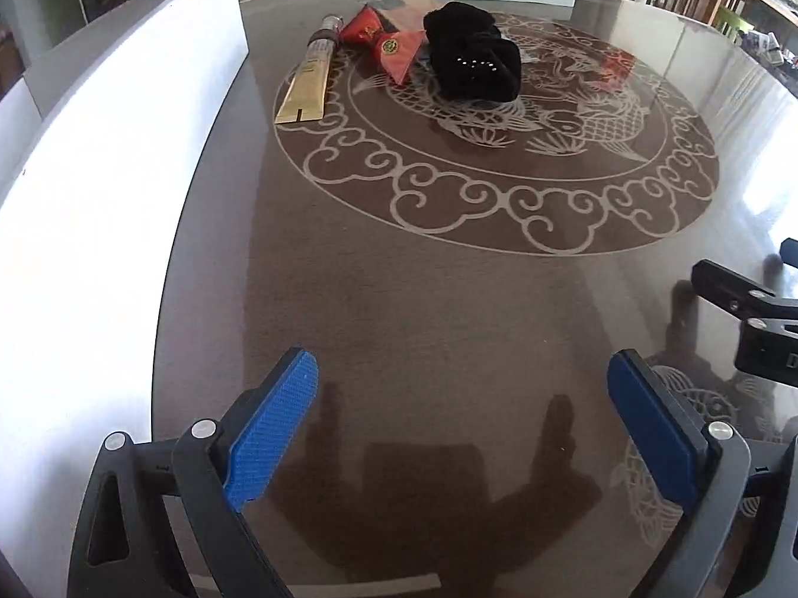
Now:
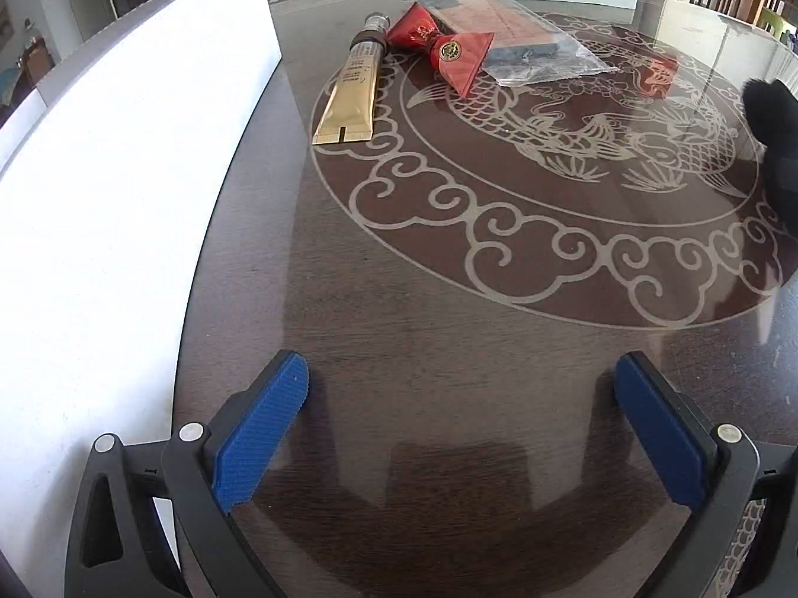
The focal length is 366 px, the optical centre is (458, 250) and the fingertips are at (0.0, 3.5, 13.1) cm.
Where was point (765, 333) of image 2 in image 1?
[655, 266]
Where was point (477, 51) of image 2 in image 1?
[411, 47]
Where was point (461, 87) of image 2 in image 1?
[398, 77]
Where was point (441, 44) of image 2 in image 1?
[382, 41]
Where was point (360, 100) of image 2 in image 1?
[314, 88]
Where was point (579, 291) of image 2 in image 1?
[479, 225]
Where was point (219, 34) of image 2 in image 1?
[198, 35]
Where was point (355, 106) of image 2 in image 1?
[310, 92]
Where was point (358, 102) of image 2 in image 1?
[312, 89]
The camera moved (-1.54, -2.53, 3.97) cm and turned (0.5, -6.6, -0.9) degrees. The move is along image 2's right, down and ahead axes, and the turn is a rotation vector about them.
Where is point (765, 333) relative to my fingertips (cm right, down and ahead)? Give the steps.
Same point in image 1: (655, 266)
Lens distortion: too large to triangulate
Depth: about 11.6 cm
Right of the camera: about 13.5 cm
Down from the camera: about 3.6 cm
From the fingertips = (right, down, depth) - fingertips = (13.5, 3.6, 11.6) - (0.0, 3.5, 13.1) = (13.5, 0.1, -1.5) cm
Between the fingers? no
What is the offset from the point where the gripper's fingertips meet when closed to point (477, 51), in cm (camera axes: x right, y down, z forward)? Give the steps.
Same point in image 1: (411, 47)
Lens distortion: too large to triangulate
Depth: about 19.0 cm
Right of the camera: about 1.1 cm
Down from the camera: about -11.6 cm
From the fingertips = (right, down, depth) - fingertips = (1.1, -11.6, 19.0) - (0.0, 3.5, 13.1) = (1.1, -15.1, 5.9) cm
Between the fingers? no
